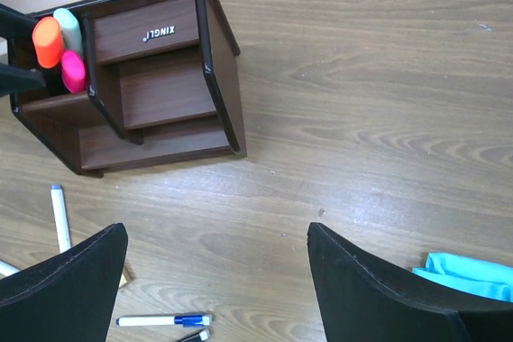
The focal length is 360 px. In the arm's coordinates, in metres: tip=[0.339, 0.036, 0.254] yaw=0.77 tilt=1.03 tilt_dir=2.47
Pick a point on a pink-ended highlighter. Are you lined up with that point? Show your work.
Pink-ended highlighter: pixel (74, 74)
Where the gripper would land if lowered straight down: (271, 234)
Offset right in the image ~ -0.140 m
Offset up in the image ~ 0.129 m
Image right, in the arm's axes = (cos(yaw), sin(yaw)) = (cos(0.77), sin(0.77)) = (0.718, 0.696)
Image up, in the arm's axes = (-sin(yaw), cos(yaw)) = (-0.696, 0.718)
Move = offset right * image right + offset up * image up = -0.140 * (0.718, 0.696) + 0.129 * (-0.696, 0.718) = (-0.190, -0.005) m
New position = tip + move = (0.339, 0.036) + (-0.190, -0.005) = (0.149, 0.031) m
Distance to move = sqrt((-0.190)**2 + (-0.005)**2) = 0.190 m
Lined up (within 0.02 m)? 0.190 >= 0.02, so no
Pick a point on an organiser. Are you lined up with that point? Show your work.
Organiser: pixel (160, 102)
Where the gripper would land if lowered straight down: (271, 234)
Offset right in the image ~ -0.092 m
Offset up in the image ~ 0.122 m
Image right, in the arm's axes = (cos(yaw), sin(yaw)) = (cos(0.77), sin(0.77)) = (0.718, 0.696)
Image up, in the arm's axes = (-sin(yaw), cos(yaw)) = (-0.696, 0.718)
Move = offset right * image right + offset up * image up = -0.092 * (0.718, 0.696) + 0.122 * (-0.696, 0.718) = (-0.151, 0.024) m
New position = tip + move = (0.339, 0.036) + (-0.151, 0.024) = (0.188, 0.060) m
Distance to move = sqrt((-0.151)**2 + 0.024**2) = 0.153 m
Lined up (within 0.02 m)? 0.153 >= 0.02, so no
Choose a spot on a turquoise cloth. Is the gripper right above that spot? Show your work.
Turquoise cloth: pixel (482, 278)
Where the gripper would land if lowered straight down: (271, 234)
Offset right in the image ~ 0.194 m
Offset up in the image ~ -0.042 m
Image right, in the arm's axes = (cos(yaw), sin(yaw)) = (cos(0.77), sin(0.77)) = (0.718, 0.696)
Image up, in the arm's axes = (-sin(yaw), cos(yaw)) = (-0.696, 0.718)
Move = offset right * image right + offset up * image up = 0.194 * (0.718, 0.696) + (-0.042) * (-0.696, 0.718) = (0.169, 0.105) m
New position = tip + move = (0.339, 0.036) + (0.169, 0.105) = (0.508, 0.141) m
Distance to move = sqrt(0.169**2 + 0.105**2) = 0.199 m
Lined up (within 0.02 m)? 0.199 >= 0.02, so no
